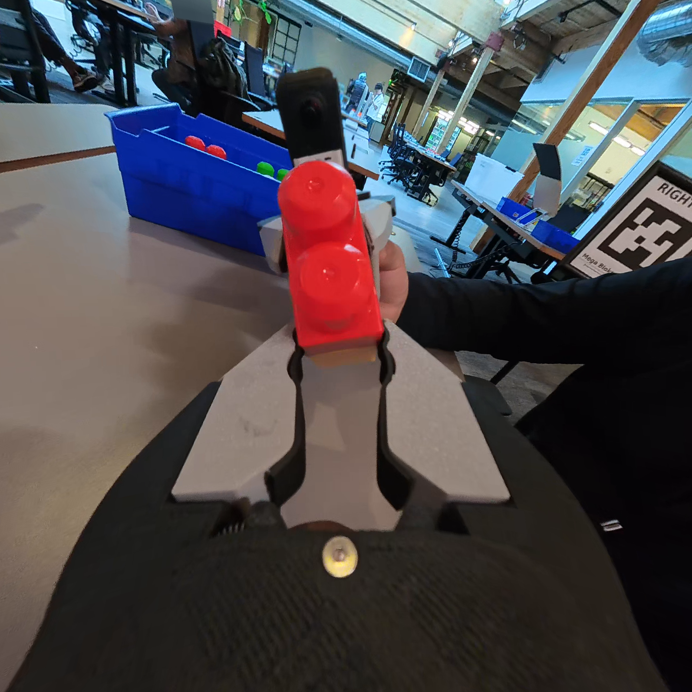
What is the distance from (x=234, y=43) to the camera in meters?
3.368

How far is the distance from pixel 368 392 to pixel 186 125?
0.501 m

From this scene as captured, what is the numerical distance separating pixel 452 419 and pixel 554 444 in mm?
398

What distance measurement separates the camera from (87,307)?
24.1 cm

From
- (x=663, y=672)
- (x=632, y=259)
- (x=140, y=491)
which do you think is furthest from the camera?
(x=632, y=259)

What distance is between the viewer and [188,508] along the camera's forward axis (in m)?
0.060

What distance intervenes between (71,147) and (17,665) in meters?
0.606

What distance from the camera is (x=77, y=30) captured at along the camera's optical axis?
3246mm

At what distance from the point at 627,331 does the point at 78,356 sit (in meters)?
0.544

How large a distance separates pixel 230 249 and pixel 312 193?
0.337 meters

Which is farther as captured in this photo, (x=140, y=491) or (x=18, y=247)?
(x=18, y=247)

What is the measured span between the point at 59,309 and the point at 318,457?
0.232m

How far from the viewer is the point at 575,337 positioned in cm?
38.2

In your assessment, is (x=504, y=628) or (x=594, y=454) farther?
(x=594, y=454)

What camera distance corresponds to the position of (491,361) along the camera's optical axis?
6.931ft

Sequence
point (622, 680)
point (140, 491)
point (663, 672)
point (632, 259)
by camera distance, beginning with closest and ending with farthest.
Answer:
point (622, 680), point (140, 491), point (663, 672), point (632, 259)

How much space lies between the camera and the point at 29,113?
48.0 centimetres

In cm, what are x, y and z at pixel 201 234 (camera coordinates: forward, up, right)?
(38.6, 14.3, -18.6)

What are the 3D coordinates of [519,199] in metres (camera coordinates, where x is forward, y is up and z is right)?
(3.712, 1.789, 2.130)

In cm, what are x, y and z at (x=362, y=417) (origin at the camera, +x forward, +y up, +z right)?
(26.5, -6.4, 1.5)

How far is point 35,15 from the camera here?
253.2 cm

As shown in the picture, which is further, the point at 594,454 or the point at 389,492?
the point at 594,454

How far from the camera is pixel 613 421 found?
336 mm
